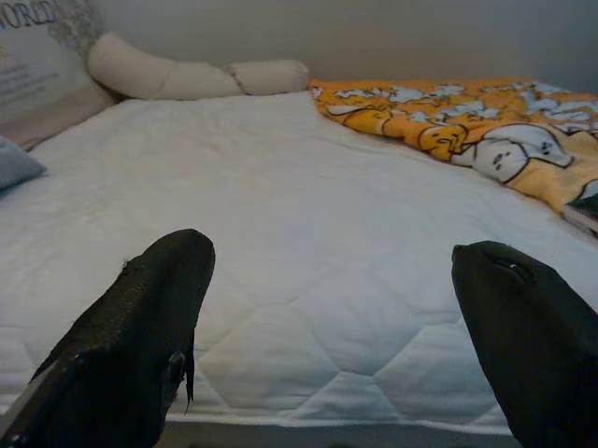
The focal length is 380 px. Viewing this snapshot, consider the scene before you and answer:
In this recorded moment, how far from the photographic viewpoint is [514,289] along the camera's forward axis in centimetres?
7.5

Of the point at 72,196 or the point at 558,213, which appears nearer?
the point at 558,213

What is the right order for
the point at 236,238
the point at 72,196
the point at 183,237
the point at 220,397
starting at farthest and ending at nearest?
the point at 72,196
the point at 236,238
the point at 220,397
the point at 183,237

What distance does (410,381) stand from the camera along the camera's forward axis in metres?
0.399

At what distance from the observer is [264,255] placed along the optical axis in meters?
0.500

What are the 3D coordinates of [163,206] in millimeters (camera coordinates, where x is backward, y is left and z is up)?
(-625, 224, 32)

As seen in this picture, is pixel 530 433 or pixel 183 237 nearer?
pixel 530 433

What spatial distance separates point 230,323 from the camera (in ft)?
1.371

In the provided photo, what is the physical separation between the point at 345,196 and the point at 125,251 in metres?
0.343

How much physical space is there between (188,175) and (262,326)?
42.0 cm

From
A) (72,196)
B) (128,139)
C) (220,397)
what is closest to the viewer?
(220,397)

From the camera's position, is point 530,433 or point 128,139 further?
point 128,139

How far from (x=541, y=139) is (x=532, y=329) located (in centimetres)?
70.8

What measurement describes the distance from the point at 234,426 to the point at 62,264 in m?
0.302

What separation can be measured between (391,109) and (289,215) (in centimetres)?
62.7

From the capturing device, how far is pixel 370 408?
39.9 cm

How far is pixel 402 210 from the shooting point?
59.0cm

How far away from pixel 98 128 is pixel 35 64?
226 mm

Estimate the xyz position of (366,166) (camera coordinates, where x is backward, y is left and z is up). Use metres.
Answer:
(-0.744, -0.127, 0.116)

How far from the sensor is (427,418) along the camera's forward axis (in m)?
0.402

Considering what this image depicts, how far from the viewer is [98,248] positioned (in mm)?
520

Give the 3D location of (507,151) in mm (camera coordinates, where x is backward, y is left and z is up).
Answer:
(-647, -350, 127)

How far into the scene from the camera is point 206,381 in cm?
39.4
